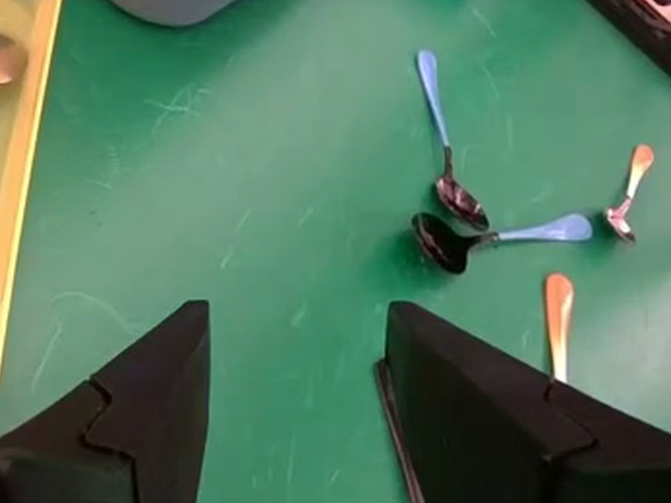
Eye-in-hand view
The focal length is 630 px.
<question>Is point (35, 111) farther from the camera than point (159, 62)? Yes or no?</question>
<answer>No.</answer>
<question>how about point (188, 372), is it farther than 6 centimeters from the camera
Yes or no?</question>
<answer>Yes.</answer>
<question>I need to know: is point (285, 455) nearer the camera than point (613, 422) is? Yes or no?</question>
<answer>No.</answer>
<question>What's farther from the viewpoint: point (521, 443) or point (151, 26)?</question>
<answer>Point (151, 26).</answer>
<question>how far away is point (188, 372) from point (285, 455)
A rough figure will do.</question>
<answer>~21 centimeters.</answer>
